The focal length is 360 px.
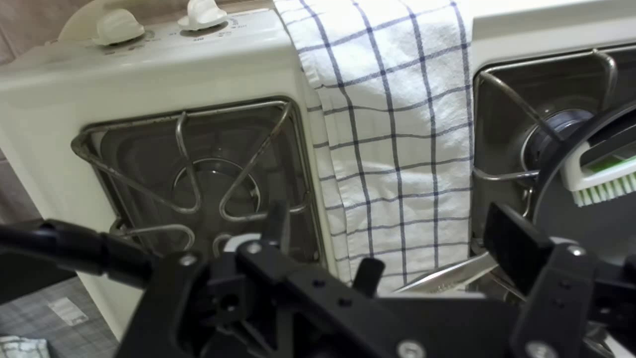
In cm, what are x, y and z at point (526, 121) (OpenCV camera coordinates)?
(21.8, -6.3, 38.6)

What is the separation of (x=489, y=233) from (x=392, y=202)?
0.812ft

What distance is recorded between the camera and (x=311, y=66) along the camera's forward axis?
31.2 cm

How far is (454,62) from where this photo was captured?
33.0 centimetres

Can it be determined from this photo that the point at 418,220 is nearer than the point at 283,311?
No

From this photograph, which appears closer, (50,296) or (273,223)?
(273,223)

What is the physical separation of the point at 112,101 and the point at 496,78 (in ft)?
1.16

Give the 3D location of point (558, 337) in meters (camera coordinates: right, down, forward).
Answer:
(0.046, 0.030, 0.070)

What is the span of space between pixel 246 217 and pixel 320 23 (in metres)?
0.21

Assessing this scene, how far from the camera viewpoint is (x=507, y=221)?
143 mm

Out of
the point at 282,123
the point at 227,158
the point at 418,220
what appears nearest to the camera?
the point at 282,123

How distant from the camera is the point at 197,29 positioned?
355 mm

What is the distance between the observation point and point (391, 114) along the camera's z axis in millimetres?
343

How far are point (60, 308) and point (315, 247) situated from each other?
22.46 inches

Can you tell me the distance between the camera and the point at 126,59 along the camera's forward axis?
33.9 cm

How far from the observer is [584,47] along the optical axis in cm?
33.9

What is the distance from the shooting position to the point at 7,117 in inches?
13.40
